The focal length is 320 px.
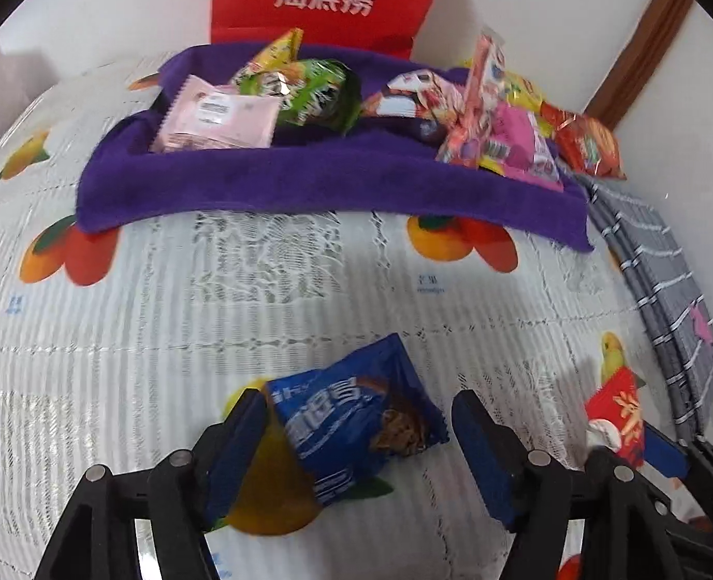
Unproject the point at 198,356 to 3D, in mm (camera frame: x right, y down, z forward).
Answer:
(-67, 27, 121)

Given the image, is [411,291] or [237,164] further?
[411,291]

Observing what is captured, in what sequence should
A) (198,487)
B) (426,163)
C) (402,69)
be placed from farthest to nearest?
(402,69)
(426,163)
(198,487)

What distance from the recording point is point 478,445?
0.081 metres

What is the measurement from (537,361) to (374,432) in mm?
113

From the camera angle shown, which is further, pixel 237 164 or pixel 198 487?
pixel 237 164

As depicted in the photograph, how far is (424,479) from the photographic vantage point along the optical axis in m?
0.115

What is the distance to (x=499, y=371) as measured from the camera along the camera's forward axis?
152 millimetres

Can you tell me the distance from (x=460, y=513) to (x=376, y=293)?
0.113 meters

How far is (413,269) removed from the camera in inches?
6.68

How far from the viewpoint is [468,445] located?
88 mm

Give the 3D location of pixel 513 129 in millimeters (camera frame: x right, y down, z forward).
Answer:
(122, -128, 205)

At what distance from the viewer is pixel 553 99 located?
0.458 metres

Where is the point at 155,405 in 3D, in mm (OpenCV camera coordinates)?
(-83, 46, 105)

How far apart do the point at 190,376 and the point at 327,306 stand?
0.228 ft

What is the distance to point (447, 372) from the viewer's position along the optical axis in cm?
14.5

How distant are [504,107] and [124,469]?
1.117 feet

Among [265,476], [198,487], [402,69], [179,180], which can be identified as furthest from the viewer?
[402,69]

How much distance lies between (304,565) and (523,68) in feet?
2.194

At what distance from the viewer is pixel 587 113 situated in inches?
18.50

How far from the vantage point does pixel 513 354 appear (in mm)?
160

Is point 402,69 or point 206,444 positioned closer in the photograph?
point 206,444

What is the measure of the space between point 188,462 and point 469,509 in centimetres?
11.7
